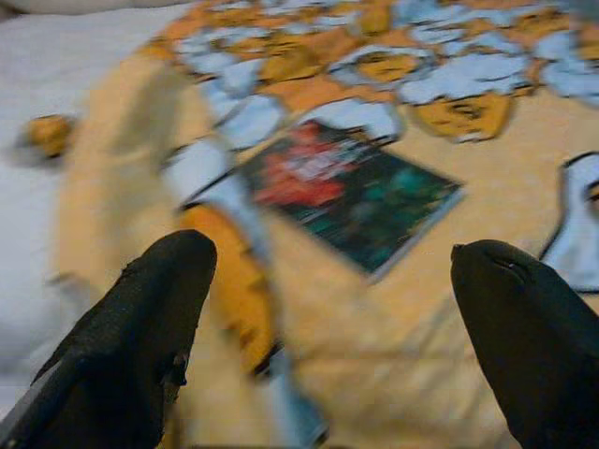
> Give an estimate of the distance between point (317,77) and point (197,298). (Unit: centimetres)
Around 57.9 centimetres.
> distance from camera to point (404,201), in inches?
Approximately 14.4 inches.
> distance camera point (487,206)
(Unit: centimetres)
Its depth is about 34.9 centimetres.
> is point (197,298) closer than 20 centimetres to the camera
yes
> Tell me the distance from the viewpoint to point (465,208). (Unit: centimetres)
About 35.1 centimetres from the camera.
